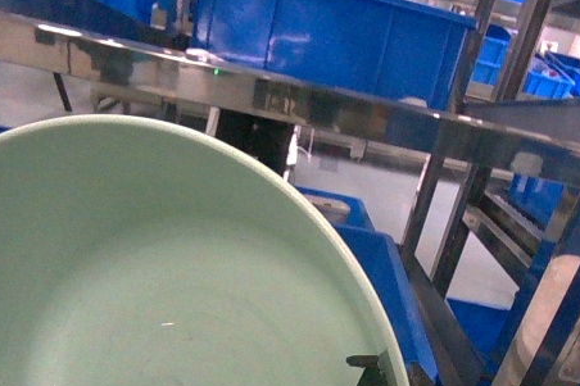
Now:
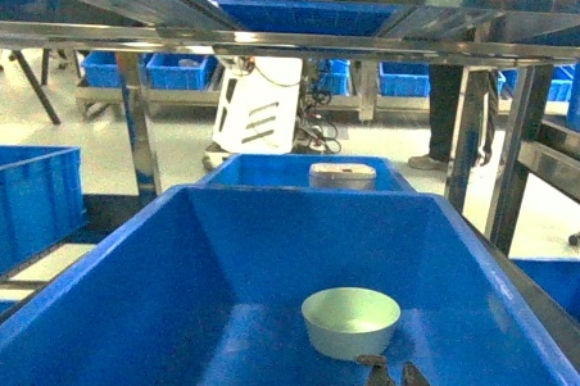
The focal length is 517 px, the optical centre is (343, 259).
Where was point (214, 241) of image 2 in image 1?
hidden
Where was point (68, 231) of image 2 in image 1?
hidden
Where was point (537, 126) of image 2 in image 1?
[480, 195]
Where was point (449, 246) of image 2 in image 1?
[386, 272]
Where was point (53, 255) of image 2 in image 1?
hidden
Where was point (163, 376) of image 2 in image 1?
hidden
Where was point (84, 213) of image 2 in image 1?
hidden
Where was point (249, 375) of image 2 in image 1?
hidden
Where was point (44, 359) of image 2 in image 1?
hidden
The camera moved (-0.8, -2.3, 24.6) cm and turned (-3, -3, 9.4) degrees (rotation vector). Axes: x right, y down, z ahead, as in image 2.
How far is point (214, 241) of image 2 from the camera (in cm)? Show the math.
Match in image 1: hidden, so can't triangulate
Depth ~ 68.8 cm
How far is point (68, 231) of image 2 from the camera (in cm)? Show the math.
Match in image 1: hidden, so can't triangulate
Depth ~ 102.0 cm
